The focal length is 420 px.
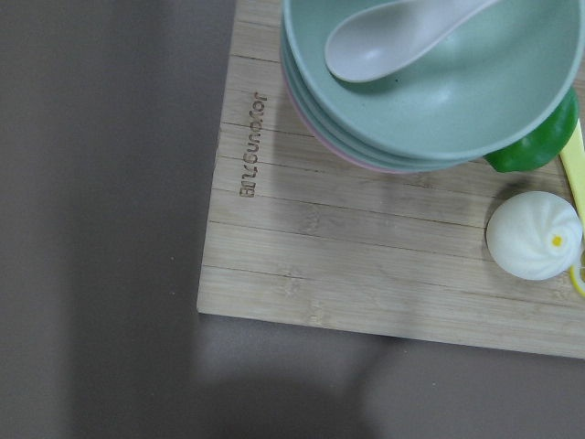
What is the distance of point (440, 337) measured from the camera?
305 millimetres

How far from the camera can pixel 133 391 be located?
0.312 meters

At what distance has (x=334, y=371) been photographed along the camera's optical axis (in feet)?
1.046

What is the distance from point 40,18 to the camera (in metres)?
0.290

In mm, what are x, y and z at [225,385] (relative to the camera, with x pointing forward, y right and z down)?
(315, -51, 125)

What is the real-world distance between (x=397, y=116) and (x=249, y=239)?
12.8 centimetres

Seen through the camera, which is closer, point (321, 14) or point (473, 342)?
point (321, 14)

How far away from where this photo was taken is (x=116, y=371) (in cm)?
31.0

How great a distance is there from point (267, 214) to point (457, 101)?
0.138 metres

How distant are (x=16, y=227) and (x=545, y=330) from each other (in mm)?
388

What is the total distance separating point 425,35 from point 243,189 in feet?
0.477

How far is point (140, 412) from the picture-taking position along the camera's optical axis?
0.313m

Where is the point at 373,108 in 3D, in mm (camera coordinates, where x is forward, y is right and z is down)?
(228, 43, -59)

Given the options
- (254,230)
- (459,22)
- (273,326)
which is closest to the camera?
(459,22)

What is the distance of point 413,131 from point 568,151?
14.6 centimetres

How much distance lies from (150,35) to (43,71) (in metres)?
0.078

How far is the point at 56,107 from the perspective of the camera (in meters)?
0.295

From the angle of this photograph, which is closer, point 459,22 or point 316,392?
point 459,22

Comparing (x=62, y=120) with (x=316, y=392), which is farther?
(x=316, y=392)

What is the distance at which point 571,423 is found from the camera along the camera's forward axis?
0.332 metres

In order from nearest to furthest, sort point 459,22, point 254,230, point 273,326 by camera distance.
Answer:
point 459,22, point 254,230, point 273,326

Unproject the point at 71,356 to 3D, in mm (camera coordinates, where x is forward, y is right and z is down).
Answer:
(307, -162, 101)

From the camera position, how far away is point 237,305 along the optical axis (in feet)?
0.966
